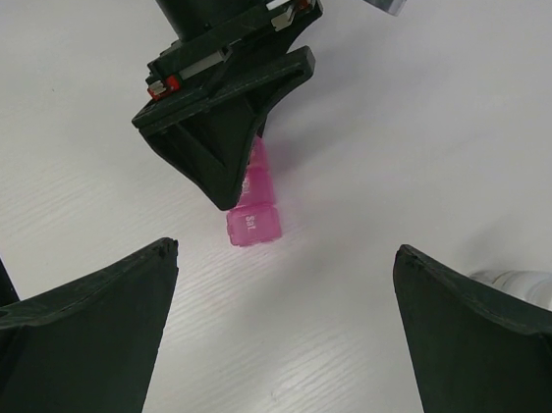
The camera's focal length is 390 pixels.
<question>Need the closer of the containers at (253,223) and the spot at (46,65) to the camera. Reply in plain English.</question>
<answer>The containers at (253,223) sits closer.</answer>
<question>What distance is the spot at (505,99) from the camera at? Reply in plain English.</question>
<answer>13.4 inches, roughly.</answer>
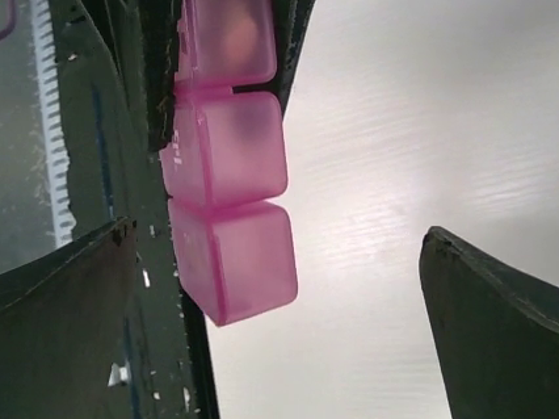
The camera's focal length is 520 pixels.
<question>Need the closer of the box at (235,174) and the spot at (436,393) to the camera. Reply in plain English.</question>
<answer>The box at (235,174) sits closer.</answer>
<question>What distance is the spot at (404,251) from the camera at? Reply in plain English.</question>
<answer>12.3 inches, roughly.</answer>
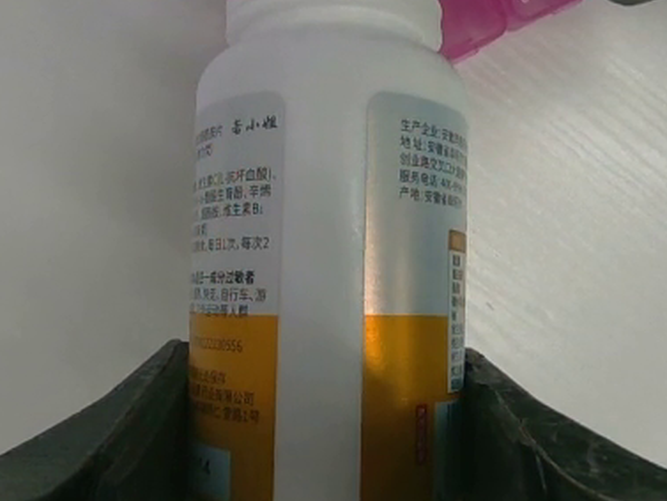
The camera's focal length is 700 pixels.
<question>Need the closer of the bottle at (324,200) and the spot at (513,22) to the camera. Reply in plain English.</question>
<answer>The bottle at (324,200) sits closer.</answer>
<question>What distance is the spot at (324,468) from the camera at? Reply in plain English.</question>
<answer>4.1 inches, roughly.</answer>
